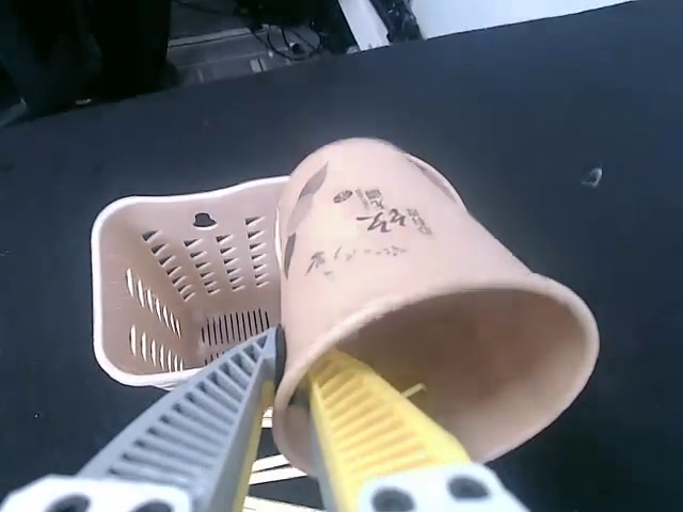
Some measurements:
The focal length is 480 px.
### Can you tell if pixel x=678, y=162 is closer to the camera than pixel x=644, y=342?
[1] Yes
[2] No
2

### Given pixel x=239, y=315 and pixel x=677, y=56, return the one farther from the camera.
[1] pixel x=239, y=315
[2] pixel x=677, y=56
2

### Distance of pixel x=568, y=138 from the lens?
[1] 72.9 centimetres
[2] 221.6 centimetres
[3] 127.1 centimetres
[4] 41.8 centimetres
4

